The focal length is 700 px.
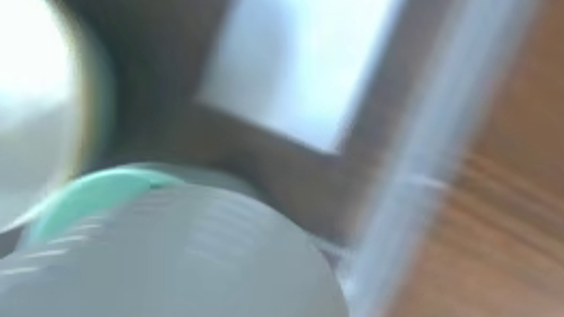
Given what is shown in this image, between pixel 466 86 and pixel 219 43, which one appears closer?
pixel 466 86

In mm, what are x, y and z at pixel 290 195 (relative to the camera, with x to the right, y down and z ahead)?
(5, 19, 344)

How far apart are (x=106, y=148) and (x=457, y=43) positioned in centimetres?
17.7

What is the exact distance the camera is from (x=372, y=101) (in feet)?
1.085

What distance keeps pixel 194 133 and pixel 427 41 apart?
122 mm

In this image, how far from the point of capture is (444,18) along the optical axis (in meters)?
0.320

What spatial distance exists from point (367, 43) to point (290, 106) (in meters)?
0.047

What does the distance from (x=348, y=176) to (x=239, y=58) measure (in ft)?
0.254

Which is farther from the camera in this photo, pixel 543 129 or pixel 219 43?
pixel 219 43

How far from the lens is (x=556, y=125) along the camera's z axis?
0.315 metres

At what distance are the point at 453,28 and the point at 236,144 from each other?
11.8cm

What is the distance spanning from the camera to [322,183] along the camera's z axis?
13.37 inches

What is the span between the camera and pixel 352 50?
0.329 meters

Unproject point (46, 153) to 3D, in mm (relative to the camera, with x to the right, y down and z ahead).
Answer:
(-108, -2, 335)

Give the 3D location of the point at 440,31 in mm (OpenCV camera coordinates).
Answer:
(74, -59, 321)

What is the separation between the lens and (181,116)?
350 millimetres

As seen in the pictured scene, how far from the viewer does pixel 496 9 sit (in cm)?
31.6

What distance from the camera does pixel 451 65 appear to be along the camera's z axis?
322 mm

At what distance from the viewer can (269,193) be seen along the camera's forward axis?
346 mm

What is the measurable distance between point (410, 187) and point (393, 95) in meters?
0.045
